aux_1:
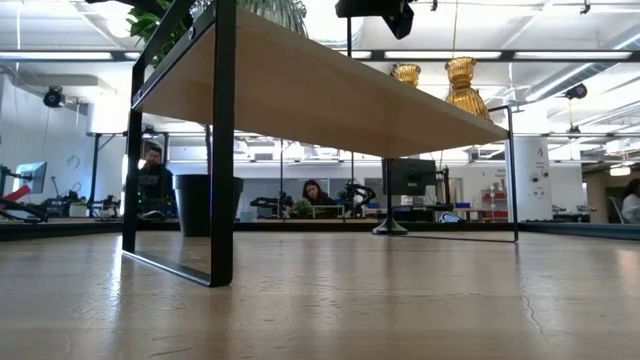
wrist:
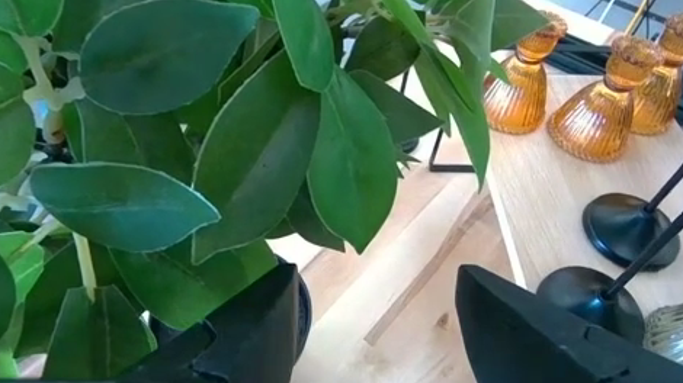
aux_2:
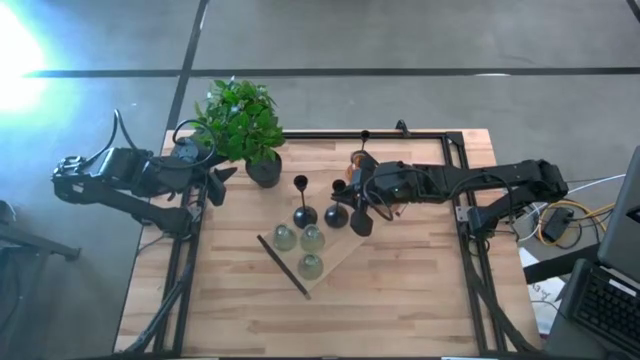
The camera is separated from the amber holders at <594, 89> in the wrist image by 402 mm.
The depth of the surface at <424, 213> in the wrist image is 547 mm.
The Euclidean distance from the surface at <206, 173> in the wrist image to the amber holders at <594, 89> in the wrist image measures 402 mm.
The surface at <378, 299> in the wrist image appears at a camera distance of 477 mm.
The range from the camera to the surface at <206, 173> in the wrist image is 93 mm.
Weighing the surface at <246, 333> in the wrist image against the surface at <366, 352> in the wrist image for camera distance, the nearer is the surface at <246, 333> in the wrist image.
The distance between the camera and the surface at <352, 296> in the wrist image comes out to 477 mm.
